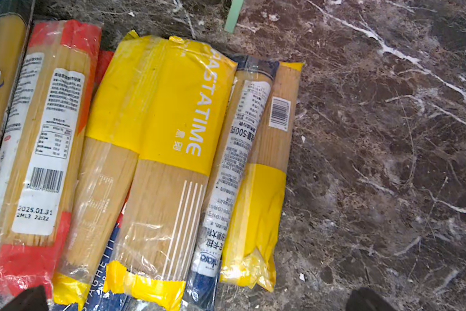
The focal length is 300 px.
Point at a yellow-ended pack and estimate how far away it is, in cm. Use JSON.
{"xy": [146, 272], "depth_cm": 27.8}
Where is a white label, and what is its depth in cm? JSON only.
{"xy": [47, 165], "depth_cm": 29.9}
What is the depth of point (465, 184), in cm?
39.8
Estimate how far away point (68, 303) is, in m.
0.294
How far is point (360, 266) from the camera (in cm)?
36.0
